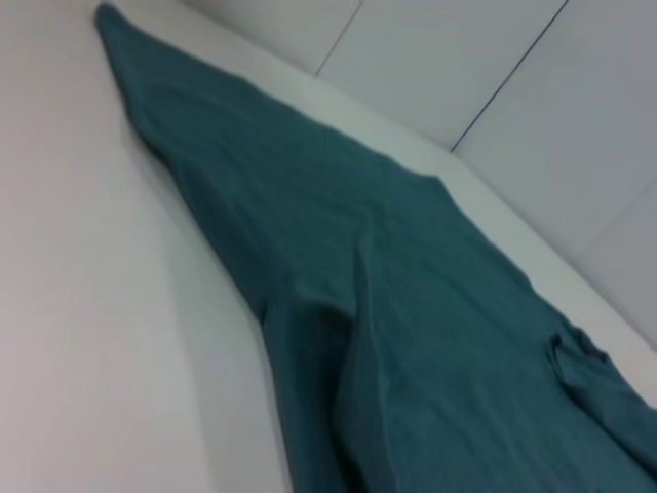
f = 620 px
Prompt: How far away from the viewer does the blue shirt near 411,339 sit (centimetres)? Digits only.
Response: 44.2

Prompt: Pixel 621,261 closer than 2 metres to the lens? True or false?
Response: True

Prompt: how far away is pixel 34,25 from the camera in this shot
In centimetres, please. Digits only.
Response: 51.7

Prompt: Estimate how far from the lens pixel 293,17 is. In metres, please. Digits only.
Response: 1.022

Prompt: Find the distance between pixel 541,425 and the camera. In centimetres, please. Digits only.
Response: 45.2

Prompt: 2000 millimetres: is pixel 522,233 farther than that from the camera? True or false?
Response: False

